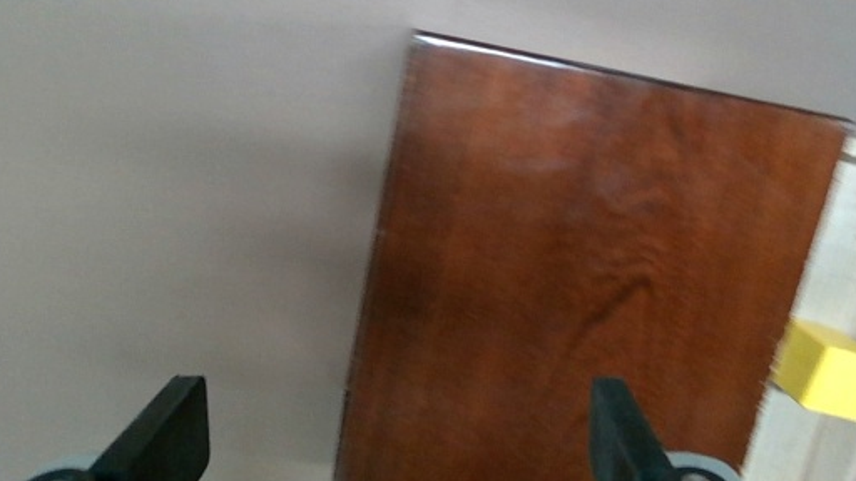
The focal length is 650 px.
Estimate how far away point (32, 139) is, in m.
0.543
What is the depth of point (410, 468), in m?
0.392
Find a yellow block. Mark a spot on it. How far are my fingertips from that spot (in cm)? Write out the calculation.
Where the fingertips would meet: pixel (400, 400), depth ≈ 16.4 cm
Yellow block: pixel (830, 371), depth ≈ 44.9 cm
Forward = object depth - fingertip depth = 44.9 - 16.4 = 28.5 cm
Right of the fingertips ≈ 28.2 cm
Down from the fingertips ≈ 8.9 cm
Distance = √(forward² + right² + down²) = √(28.5² + 28.2² + 8.9²) = 41.1 cm
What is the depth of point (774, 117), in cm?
36.6
